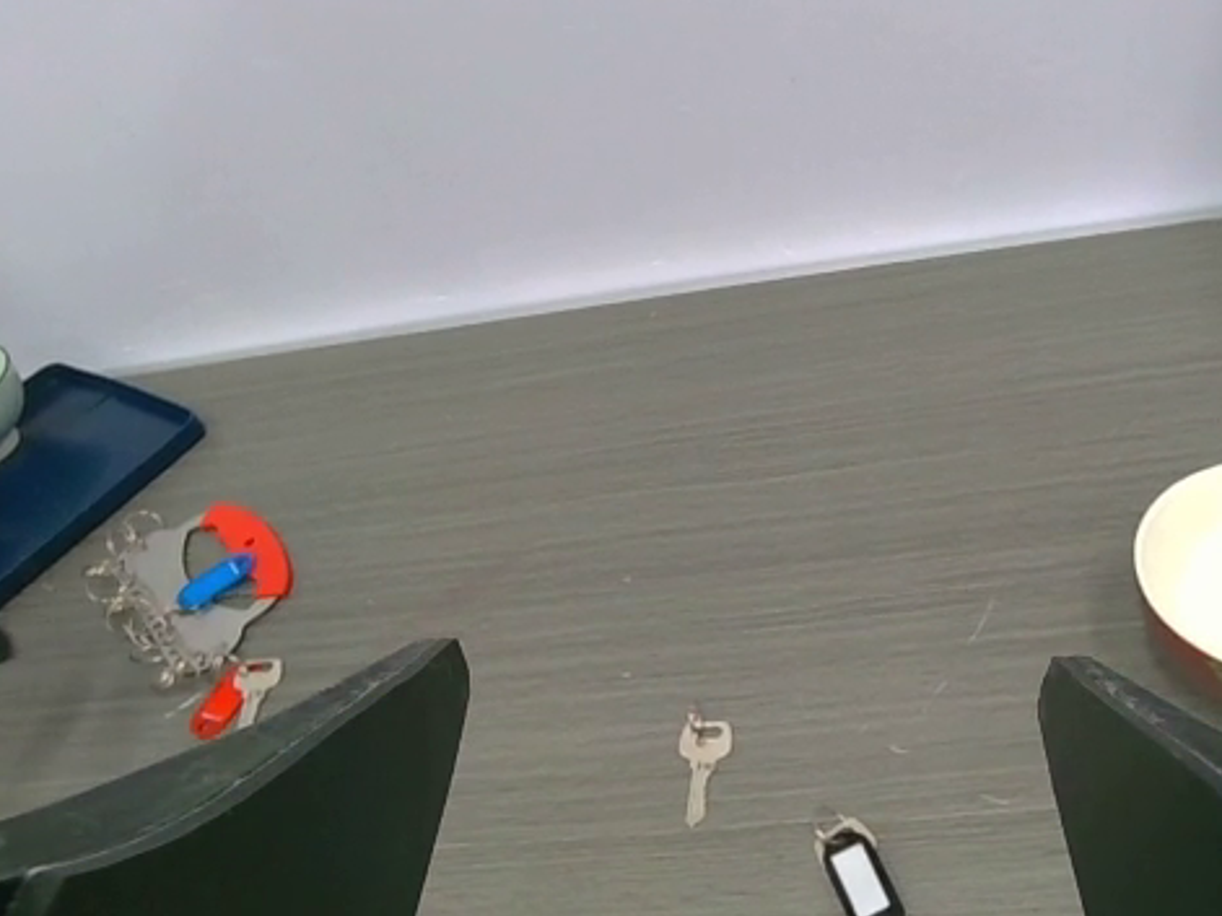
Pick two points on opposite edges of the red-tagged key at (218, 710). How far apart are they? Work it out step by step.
True size ≈ 3.1 cm
Edge pixels: (200, 735), (237, 685)
Apparent size = sqrt((237 - 200)^2 + (735 - 685)^2) = 62 px
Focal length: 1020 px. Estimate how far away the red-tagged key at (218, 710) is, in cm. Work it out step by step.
Distance from the camera = focal length * true size / apparent size = 1020 * 3.1 / 62 = 51.0 cm
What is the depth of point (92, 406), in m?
0.775
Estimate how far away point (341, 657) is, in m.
0.552
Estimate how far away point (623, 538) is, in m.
0.571
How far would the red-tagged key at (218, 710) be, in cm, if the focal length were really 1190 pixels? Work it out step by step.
Distance from the camera = focal length * true size / apparent size = 1190 * 3.1 / 62 = 59.5 cm
